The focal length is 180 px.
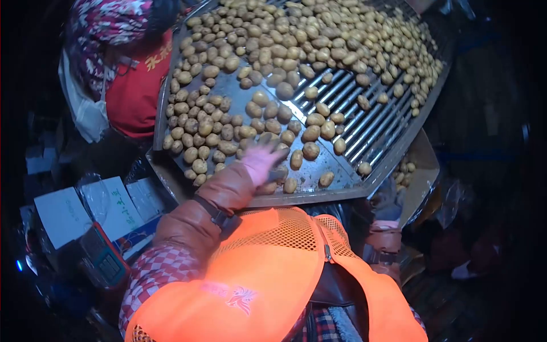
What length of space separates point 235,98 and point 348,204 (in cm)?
76.5

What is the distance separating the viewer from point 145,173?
3.311 ft

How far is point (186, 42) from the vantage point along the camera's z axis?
50.7 cm

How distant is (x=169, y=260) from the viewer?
19.5 cm

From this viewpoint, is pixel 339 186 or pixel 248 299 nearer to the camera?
pixel 248 299

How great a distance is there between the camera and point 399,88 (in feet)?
1.574

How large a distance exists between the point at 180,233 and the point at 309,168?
0.419 metres

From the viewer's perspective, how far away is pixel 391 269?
29.8cm

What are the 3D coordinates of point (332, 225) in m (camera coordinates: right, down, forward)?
(0.191, 0.178, 0.468)

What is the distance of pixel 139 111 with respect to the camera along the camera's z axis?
45.1cm

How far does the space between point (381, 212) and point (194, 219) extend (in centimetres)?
47.6

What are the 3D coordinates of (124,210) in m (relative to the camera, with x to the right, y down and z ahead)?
(-0.711, 0.228, 0.636)

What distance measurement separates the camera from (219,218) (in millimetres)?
365

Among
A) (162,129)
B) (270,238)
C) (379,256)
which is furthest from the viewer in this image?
(162,129)

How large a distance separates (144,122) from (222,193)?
0.426 m

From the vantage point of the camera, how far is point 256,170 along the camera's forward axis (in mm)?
443

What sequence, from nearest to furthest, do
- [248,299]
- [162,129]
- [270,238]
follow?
[248,299] < [270,238] < [162,129]

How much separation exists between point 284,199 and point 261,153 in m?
0.155

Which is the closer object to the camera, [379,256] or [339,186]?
[379,256]

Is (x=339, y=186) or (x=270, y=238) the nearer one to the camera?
(x=270, y=238)

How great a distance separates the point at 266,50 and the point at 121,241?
0.928 m

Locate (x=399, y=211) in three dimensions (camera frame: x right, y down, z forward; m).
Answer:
(0.370, 0.130, 0.375)

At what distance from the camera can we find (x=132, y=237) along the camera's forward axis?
1.839ft
